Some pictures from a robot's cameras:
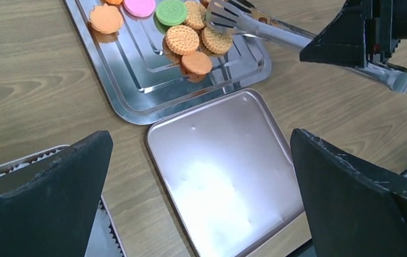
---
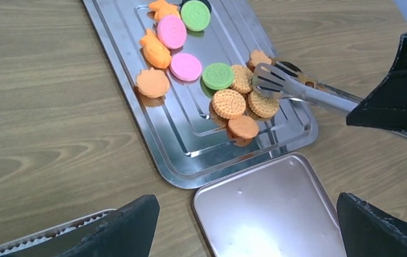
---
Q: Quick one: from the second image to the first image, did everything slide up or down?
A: up
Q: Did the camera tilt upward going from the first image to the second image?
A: yes
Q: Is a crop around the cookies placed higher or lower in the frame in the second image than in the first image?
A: lower
